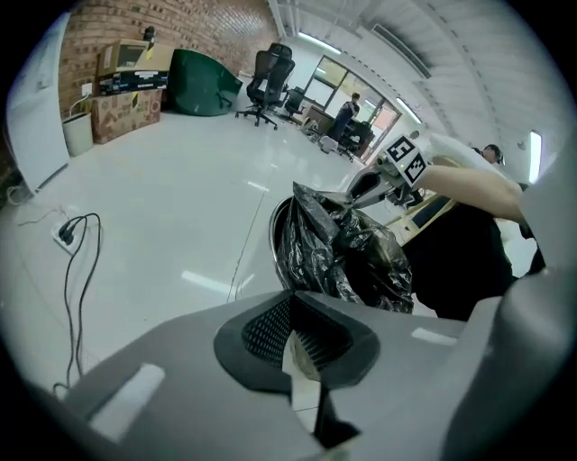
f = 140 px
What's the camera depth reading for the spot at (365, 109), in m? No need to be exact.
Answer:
3.6 meters
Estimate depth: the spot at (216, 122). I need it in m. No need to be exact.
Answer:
1.2 meters
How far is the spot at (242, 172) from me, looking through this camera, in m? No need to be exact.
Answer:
0.8 meters
